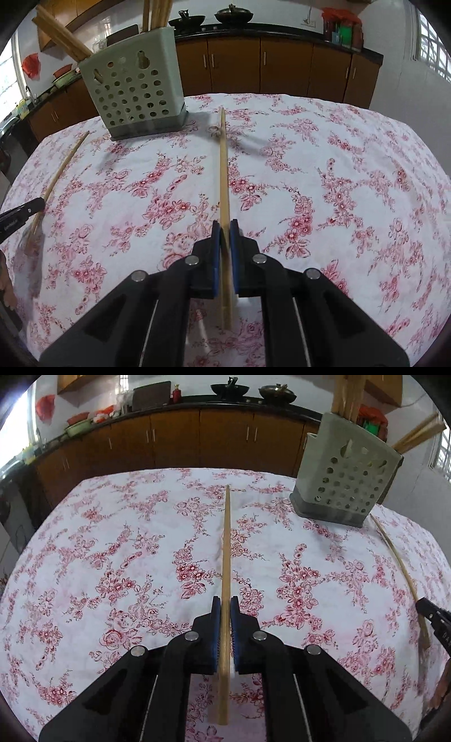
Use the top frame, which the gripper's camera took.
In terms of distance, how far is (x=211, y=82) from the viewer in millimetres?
1152

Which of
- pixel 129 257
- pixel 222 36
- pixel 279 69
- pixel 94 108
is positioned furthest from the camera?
pixel 94 108

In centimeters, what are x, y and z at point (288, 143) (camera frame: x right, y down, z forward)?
(7.7, -4.8, 19.5)

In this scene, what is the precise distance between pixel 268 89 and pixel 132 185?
133.5cm

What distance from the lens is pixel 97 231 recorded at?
0.129 meters

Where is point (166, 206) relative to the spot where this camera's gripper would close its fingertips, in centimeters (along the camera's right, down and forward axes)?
(-5.2, -1.7, 1.7)

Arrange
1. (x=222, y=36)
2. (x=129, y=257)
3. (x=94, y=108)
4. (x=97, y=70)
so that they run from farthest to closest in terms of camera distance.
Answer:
(x=94, y=108) → (x=222, y=36) → (x=97, y=70) → (x=129, y=257)

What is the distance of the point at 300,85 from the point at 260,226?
4.625 feet

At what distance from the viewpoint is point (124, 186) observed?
0.164 meters

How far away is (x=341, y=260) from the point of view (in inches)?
4.02

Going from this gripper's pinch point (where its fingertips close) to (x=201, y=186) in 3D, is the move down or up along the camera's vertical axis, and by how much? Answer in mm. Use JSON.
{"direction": "up", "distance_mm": 35}

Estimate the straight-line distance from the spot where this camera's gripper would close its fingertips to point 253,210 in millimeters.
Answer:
29

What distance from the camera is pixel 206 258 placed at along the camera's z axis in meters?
0.083

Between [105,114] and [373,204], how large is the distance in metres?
0.354

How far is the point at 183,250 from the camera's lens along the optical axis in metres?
0.120

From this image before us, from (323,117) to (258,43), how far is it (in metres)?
1.095

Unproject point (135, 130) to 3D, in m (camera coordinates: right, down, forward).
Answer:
(-0.129, -0.078, 0.219)

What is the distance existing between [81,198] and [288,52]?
139.3 cm

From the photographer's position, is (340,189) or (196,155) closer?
(340,189)

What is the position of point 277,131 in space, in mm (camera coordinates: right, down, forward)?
(70, -69, 213)

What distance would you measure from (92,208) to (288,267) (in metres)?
0.196

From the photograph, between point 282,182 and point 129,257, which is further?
point 282,182

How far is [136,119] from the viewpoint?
0.675 ft

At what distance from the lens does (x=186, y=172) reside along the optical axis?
0.563 ft

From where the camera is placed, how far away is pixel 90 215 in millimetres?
141

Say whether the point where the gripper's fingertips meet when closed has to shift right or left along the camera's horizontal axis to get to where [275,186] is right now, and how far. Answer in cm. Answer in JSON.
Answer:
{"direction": "right", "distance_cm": 4.6}
